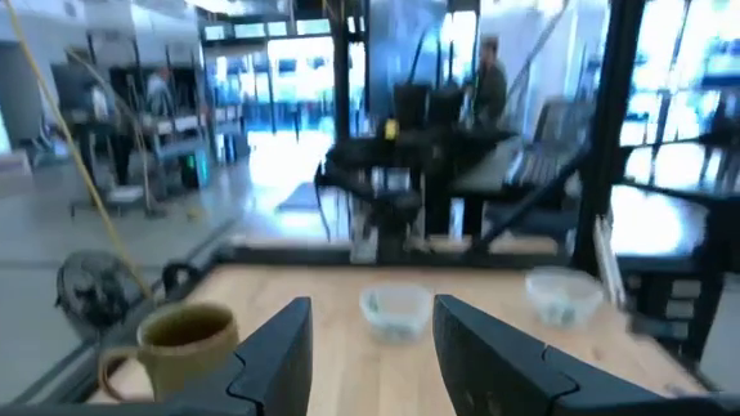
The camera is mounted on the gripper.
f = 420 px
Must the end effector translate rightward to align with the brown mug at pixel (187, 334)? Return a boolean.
False
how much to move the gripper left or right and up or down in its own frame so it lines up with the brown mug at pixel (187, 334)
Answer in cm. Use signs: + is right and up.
(-18.3, -22.2)
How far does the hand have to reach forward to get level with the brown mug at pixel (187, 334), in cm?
32.7
